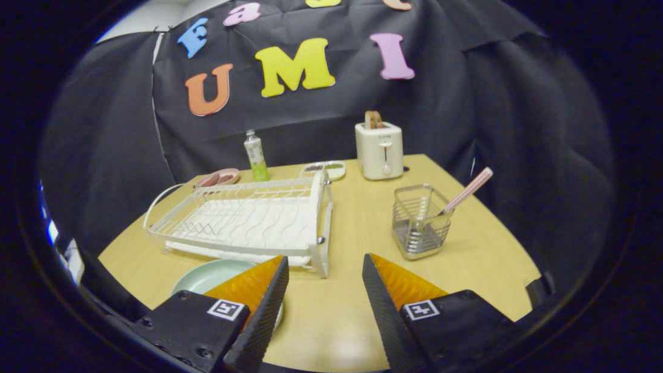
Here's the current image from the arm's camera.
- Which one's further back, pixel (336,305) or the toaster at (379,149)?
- The toaster at (379,149)
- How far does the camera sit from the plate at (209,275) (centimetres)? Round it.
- 25 centimetres
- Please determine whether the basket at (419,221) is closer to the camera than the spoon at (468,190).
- No
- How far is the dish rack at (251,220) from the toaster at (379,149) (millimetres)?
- 395 millimetres
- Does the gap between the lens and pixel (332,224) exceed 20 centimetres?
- Yes
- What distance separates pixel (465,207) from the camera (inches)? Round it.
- 14 inches
